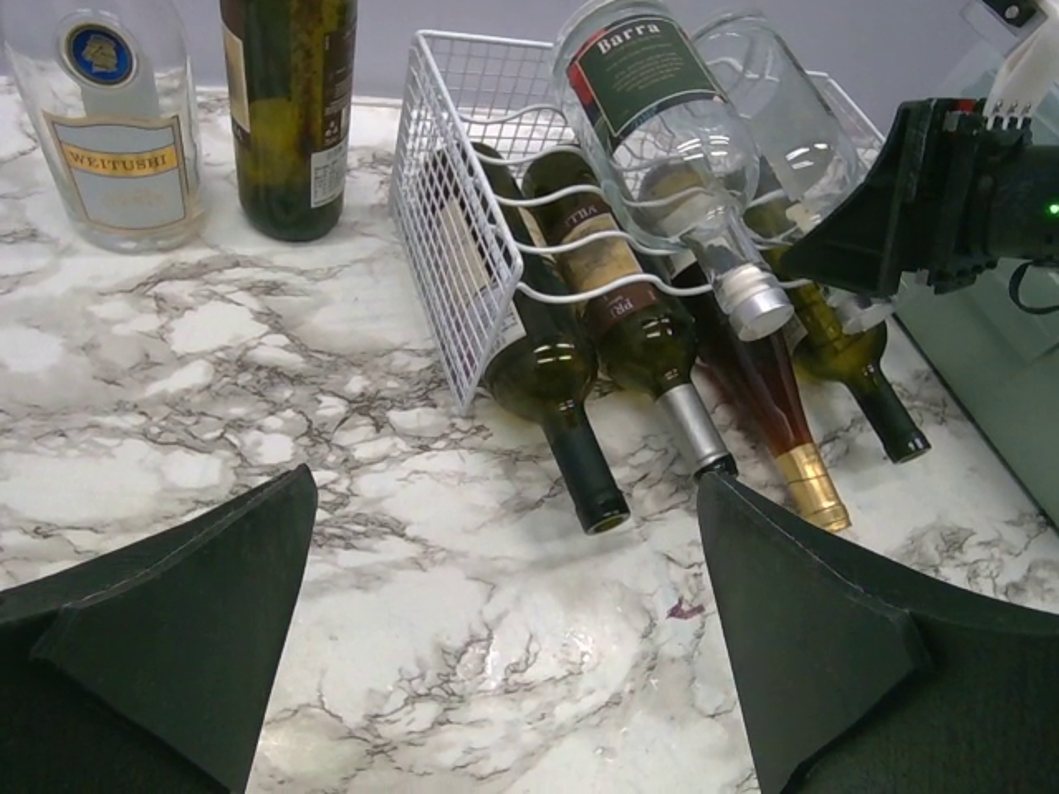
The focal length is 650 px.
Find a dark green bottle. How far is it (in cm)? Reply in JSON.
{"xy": [288, 48], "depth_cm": 36.1}
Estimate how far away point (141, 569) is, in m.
0.088
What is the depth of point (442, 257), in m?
0.425
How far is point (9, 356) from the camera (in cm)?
37.1
